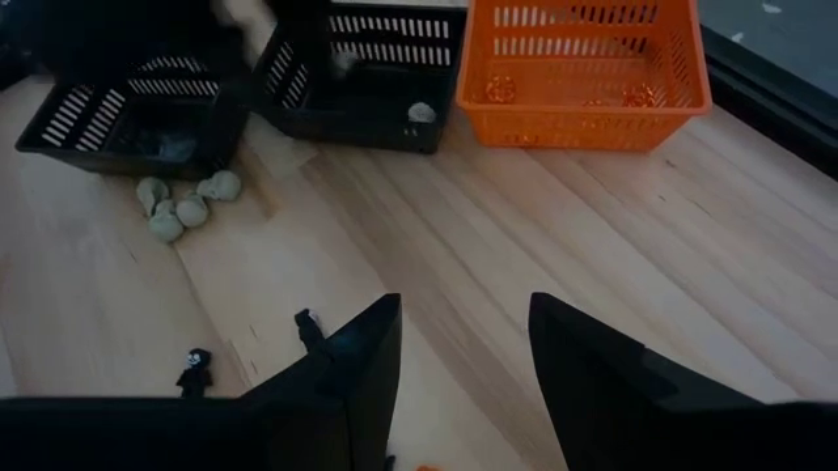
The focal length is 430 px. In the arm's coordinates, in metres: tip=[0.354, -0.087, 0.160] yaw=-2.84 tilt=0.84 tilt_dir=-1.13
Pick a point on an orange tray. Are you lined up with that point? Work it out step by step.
Orange tray: at (583, 71)
Where the gripper would land, going straight down: (483, 394)
Offset right in the image ~ 0.096 m
Offset up in the image ~ 0.245 m
Image right, in the arm's axes = (cos(yaw), sin(yaw)) = (cos(-2.84), sin(-2.84)) = (-0.955, -0.297)
Image up, in the arm's axes = (-sin(yaw), cos(yaw)) = (0.297, -0.955)
Move = offset right * image right + offset up * image up = 0.096 * (-0.955, -0.297) + 0.245 * (0.297, -0.955) = (-0.019, -0.262) m
New position = tip + move = (0.354, -0.087) + (-0.019, -0.262) = (0.335, -0.349) m
Distance to move = sqrt((-0.019)**2 + (-0.262)**2) = 0.263 m
Lined up (within 0.02 m)? 0.263 >= 0.02, so no
